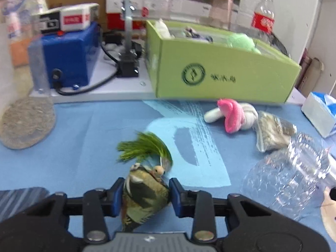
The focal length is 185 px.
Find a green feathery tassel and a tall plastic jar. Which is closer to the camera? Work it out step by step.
Green feathery tassel: at (145, 147), depth ≈ 20.6 cm
Tall plastic jar: at (4, 72), depth ≈ 12.8 cm
Depths: 12.8 < 20.6
Closer: tall plastic jar
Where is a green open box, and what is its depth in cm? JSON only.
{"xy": [219, 72], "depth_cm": 24.4}
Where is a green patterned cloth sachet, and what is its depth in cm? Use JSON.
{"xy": [143, 203], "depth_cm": 11.8}
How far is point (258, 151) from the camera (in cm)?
22.6
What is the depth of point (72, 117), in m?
0.24
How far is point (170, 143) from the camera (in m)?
0.22
